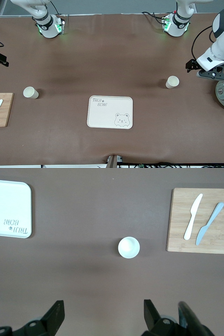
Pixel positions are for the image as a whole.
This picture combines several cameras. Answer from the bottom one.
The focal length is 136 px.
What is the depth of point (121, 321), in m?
0.618
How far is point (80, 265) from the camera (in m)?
0.583
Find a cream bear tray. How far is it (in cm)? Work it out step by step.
Location: (14, 208)
Endpoints: (15, 182), (15, 237)
Apparent size = 237 - 182 = 55 px
Physical size ≈ 22.1 cm
Depth = focal length * physical size / apparent size = 136 * 22.1 / 55 = 54.6 cm
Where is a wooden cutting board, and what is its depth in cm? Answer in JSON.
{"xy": [196, 220], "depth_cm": 51.0}
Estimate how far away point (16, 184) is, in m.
0.533
